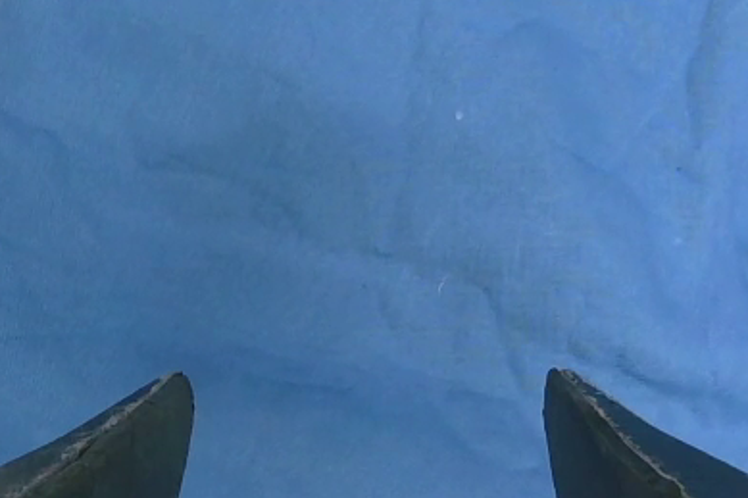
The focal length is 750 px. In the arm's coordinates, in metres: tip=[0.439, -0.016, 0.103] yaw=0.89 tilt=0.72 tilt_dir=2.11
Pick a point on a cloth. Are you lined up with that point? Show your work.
Cloth: at (379, 106)
Spot straight below the gripper: (299, 292)
Error right in the picture: about 0.026 m
Error up in the picture: about 0.056 m
Picture right, in the arm's axes = (cos(yaw), sin(yaw)) = (cos(0.89), sin(0.89)) = (0.629, 0.777)
Picture up, in the arm's axes = (-sin(yaw), cos(yaw)) = (-0.777, 0.629)
Move = error right * picture right + error up * picture up = 0.026 * (0.629, 0.777) + 0.056 * (-0.777, 0.629) = (-0.027, 0.055) m
Goal = tip + move = (0.439, -0.016) + (-0.027, 0.055) = (0.412, 0.039) m
Length of the move = sqrt((-0.027)^2 + 0.055^2) = 0.061 m
Lined up (within 0.02 m)? 0.061 >= 0.02, so no
